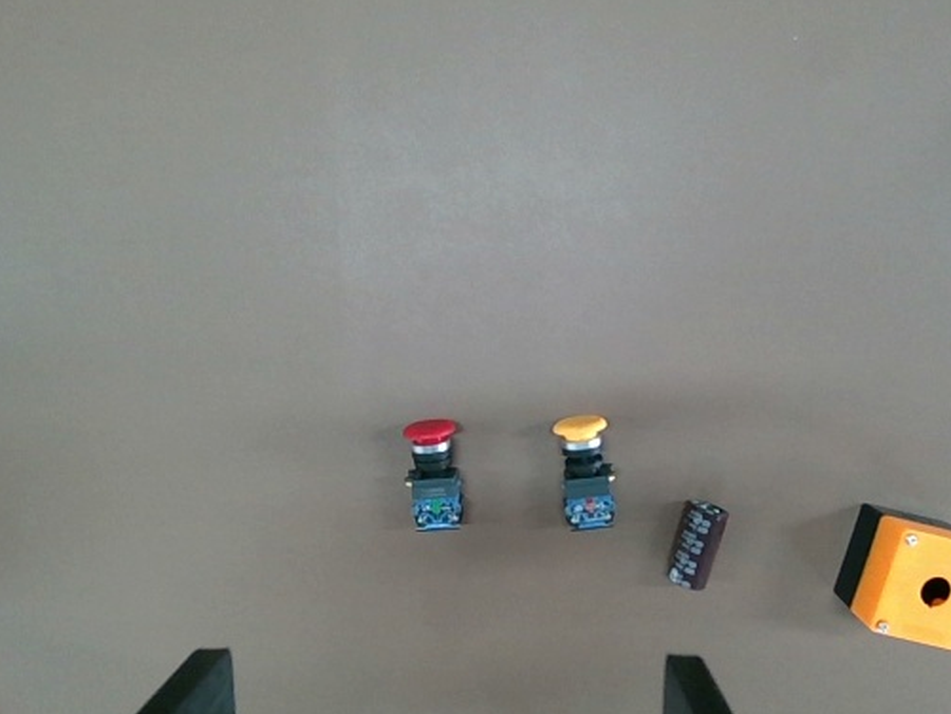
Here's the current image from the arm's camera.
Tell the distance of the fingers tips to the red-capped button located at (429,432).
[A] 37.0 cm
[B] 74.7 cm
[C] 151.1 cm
A
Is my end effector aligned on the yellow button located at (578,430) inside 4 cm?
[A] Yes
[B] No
B
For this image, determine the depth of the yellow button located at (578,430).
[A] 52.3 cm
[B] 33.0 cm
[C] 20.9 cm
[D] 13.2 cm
A
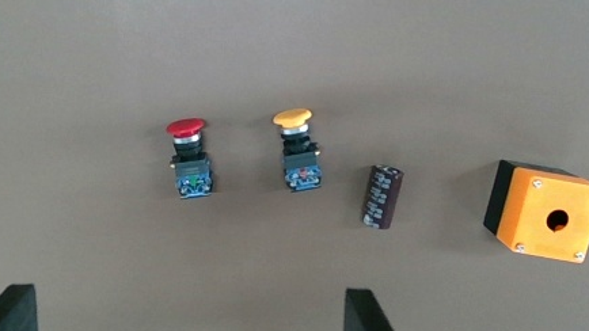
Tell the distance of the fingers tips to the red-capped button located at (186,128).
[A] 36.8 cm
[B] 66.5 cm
A
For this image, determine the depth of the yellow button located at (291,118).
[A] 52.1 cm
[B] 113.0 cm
A
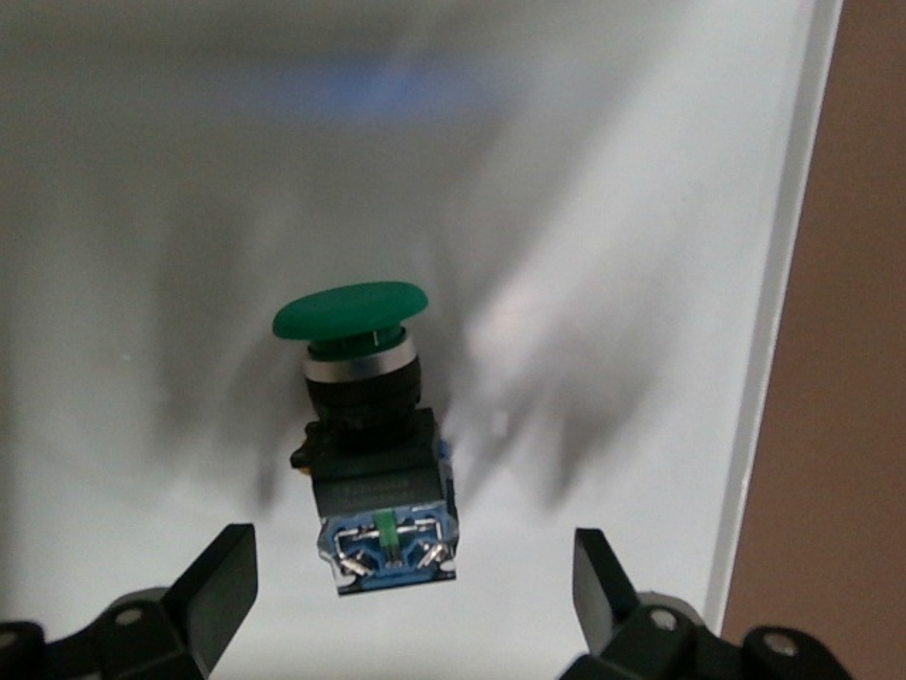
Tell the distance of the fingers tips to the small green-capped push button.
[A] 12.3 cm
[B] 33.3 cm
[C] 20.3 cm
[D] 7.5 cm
D
